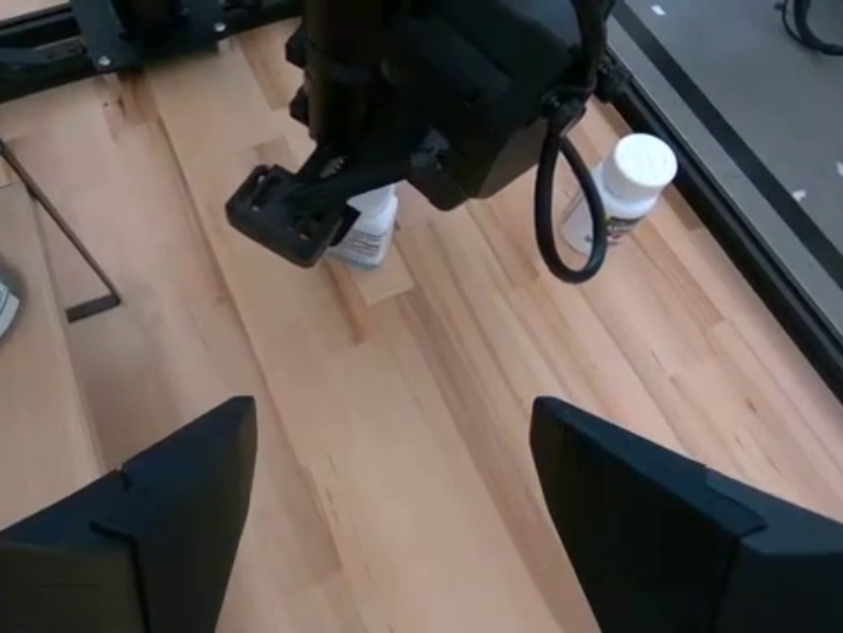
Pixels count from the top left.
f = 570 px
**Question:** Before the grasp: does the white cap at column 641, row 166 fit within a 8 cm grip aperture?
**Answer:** Yes.

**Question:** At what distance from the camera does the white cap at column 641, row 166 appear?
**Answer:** 38.7 cm.

